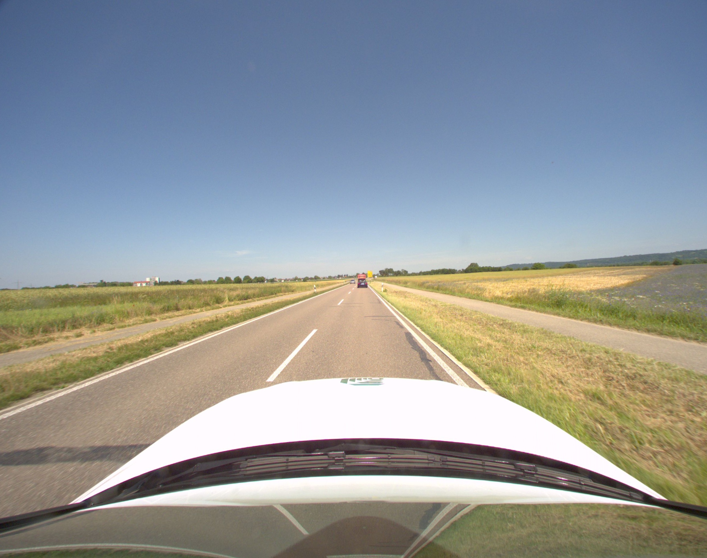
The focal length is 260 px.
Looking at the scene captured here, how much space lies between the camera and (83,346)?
772 cm

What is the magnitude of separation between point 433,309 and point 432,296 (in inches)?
377

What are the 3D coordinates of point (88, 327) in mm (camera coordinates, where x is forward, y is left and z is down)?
(11104, 11337, 2097)

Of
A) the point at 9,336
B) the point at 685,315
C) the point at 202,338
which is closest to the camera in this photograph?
the point at 202,338

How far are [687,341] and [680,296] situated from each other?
11.0m

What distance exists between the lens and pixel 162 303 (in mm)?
15915

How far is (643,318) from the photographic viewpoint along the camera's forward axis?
8.49m

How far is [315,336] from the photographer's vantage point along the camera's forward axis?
278 inches

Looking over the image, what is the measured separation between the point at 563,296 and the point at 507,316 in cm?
375

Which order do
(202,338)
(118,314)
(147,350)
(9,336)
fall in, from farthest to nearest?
(118,314), (9,336), (202,338), (147,350)

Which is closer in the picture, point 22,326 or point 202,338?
point 202,338

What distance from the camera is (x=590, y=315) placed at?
9750mm

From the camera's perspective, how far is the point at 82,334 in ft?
31.0

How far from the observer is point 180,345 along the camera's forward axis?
6.45m

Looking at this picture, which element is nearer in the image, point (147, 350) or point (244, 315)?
point (147, 350)

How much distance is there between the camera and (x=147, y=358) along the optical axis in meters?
5.39

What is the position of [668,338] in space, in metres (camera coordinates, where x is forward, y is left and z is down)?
(6.77, -7.95, 1.54)

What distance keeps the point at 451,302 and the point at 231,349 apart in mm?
14175

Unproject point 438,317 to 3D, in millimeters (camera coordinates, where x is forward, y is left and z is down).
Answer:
(10015, -3029, 1475)

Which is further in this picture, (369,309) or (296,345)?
(369,309)

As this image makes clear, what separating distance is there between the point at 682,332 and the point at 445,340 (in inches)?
252

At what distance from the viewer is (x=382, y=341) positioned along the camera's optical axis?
21.2ft

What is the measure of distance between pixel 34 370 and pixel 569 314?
1490 centimetres
